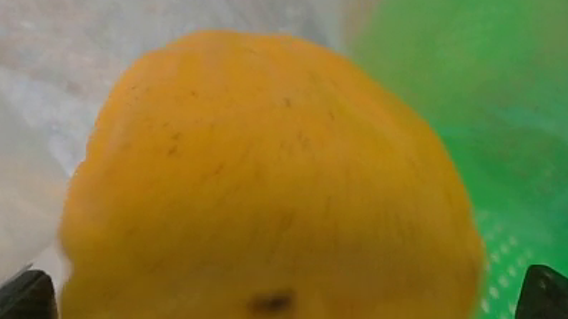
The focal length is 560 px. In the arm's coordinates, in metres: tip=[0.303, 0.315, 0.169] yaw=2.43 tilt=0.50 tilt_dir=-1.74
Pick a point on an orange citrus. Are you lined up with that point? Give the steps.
Orange citrus: pixel (269, 236)
Spot straight below the gripper: (286, 298)
Offset right in the picture: about 0.001 m
Offset up in the picture: about 0.014 m
Picture right, in the arm's axes = (cos(yaw), sin(yaw)) = (cos(2.43), sin(2.43)) = (-0.757, 0.653)
Picture up, in the arm's axes = (-sin(yaw), cos(yaw)) = (-0.653, -0.757)
Move = offset right * picture right + offset up * picture up = 0.001 * (-0.757, 0.653) + 0.014 * (-0.653, -0.757) = (-0.010, -0.010) m
Target = tip + move = (0.303, 0.315) + (-0.010, -0.010) = (0.293, 0.305) m
Length of the move = sqrt((-0.010)^2 + (-0.010)^2) = 0.014 m
Lined up (within 0.02 m)? 0.014 < 0.02, so yes
